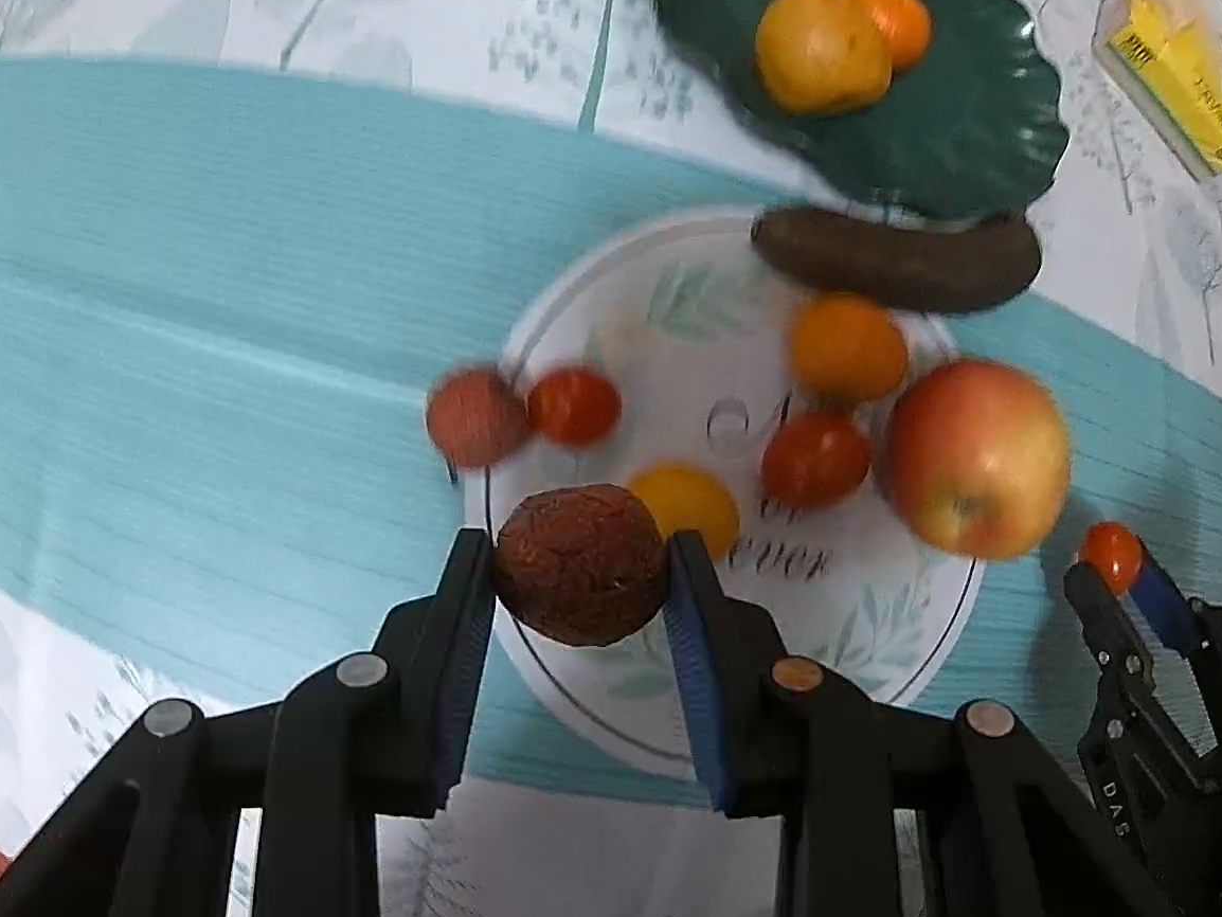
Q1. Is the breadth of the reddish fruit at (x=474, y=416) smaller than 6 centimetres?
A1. Yes

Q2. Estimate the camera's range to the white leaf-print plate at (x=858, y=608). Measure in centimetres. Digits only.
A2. 20.7

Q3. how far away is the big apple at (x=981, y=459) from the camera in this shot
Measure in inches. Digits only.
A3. 6.4

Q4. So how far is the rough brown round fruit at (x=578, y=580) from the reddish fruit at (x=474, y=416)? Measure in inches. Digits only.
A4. 3.0

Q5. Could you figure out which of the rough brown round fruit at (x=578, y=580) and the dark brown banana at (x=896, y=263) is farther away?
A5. dark brown banana

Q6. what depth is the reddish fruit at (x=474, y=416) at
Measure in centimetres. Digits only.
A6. 17.8

